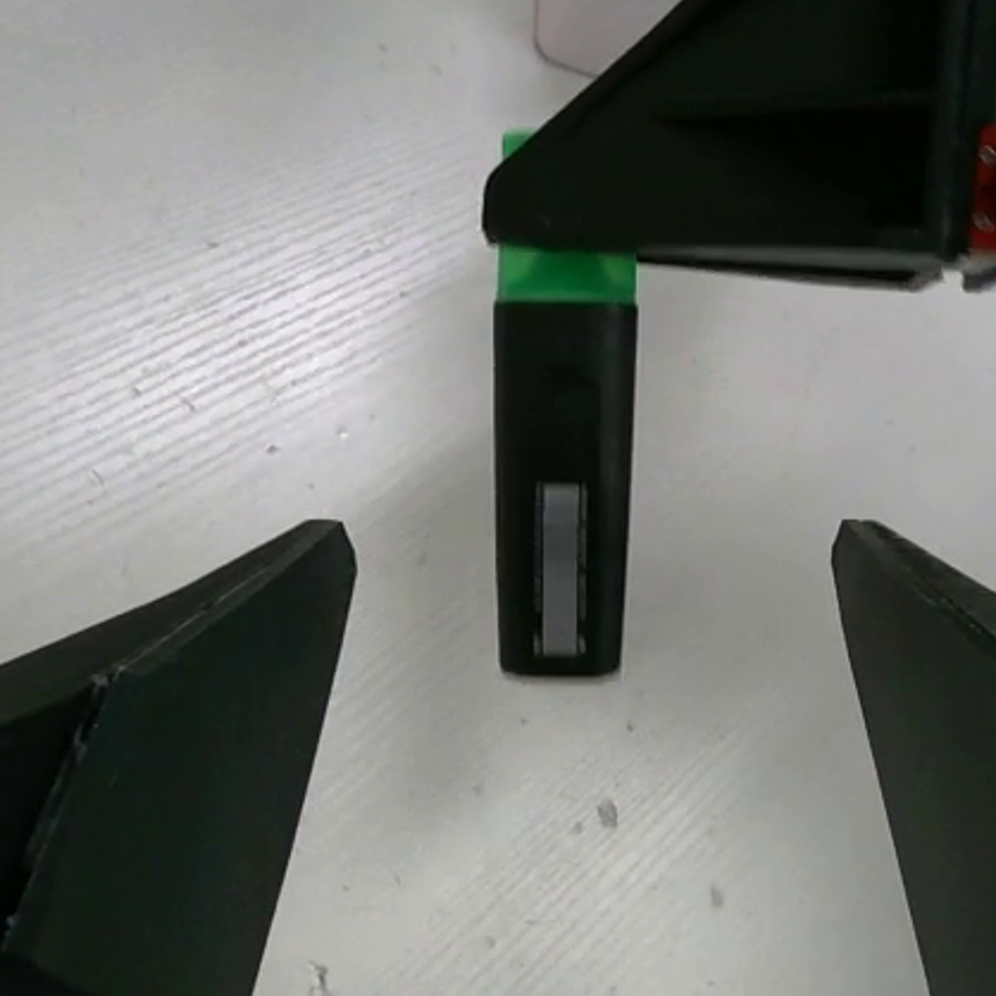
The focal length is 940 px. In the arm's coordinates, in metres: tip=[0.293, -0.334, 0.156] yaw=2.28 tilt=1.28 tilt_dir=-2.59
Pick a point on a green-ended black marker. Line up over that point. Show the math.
Green-ended black marker: at (563, 322)
Where the gripper would land: (535, 568)
Error right in the image ≈ -0.004 m
Error up in the image ≈ 0.040 m
Image right, in the arm's axes = (cos(yaw), sin(yaw)) = (cos(2.28), sin(2.28)) = (-0.651, 0.759)
Image up, in the arm's axes = (-sin(yaw), cos(yaw)) = (-0.759, -0.651)
Move = error right × image right + error up × image up = -0.004 × (-0.651, 0.759) + 0.040 × (-0.759, -0.651) = (-0.028, -0.029) m
New position = tip + move = (0.293, -0.334) + (-0.028, -0.029) = (0.265, -0.363) m
Length of the move = √((-0.028)² + (-0.029)²) = 0.040 m
Lined up before moving (within 0.02 m)? 0.040 ≥ 0.02, so no
